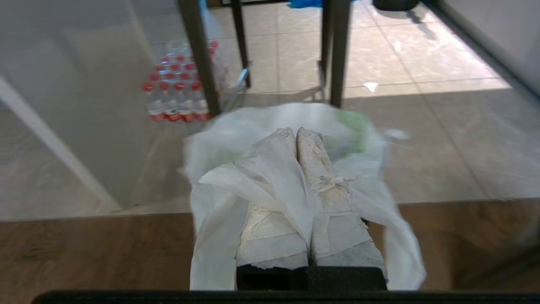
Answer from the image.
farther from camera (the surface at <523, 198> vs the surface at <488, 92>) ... the surface at <488, 92>
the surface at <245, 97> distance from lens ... 1231 millimeters
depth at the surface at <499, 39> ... 1231 millimeters
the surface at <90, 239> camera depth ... 812 millimeters
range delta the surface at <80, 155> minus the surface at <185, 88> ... -263 millimeters
